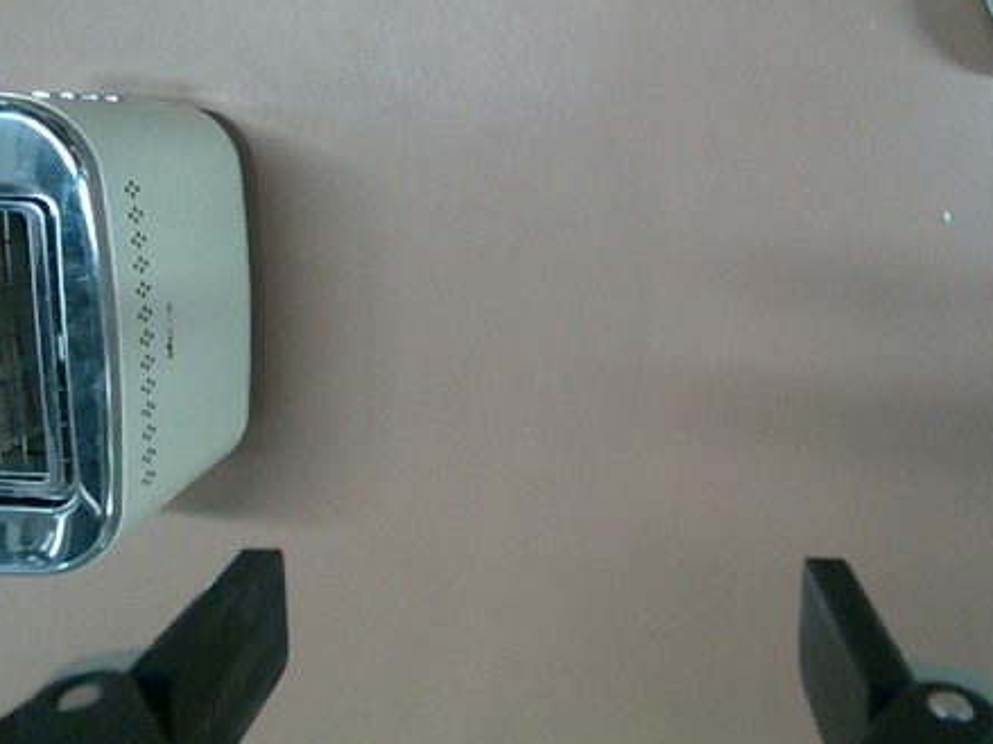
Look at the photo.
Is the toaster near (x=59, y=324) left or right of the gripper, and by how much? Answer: Left: 0.26 m
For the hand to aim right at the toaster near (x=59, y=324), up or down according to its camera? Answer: Up
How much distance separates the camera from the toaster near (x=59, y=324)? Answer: 0.43 m
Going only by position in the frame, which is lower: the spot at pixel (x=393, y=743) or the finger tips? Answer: The spot at pixel (x=393, y=743)
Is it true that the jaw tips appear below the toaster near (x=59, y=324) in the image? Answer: Yes
